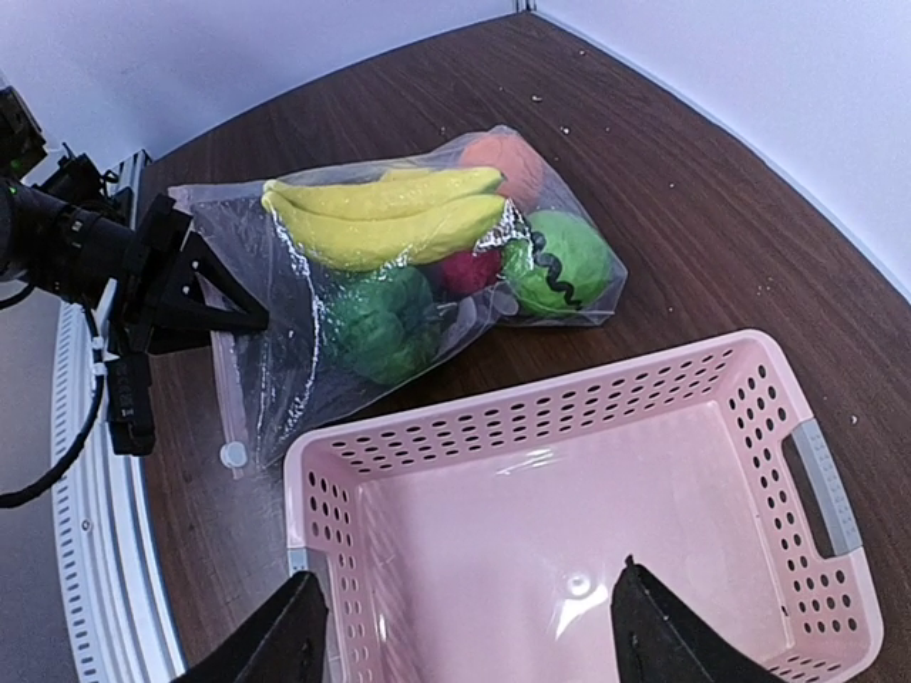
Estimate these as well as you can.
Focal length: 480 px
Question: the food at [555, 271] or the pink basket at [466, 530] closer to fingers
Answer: It would be the pink basket.

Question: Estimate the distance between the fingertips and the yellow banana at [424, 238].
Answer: Close to 248 millimetres.

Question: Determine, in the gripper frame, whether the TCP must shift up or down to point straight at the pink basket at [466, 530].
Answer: Move the gripper down.

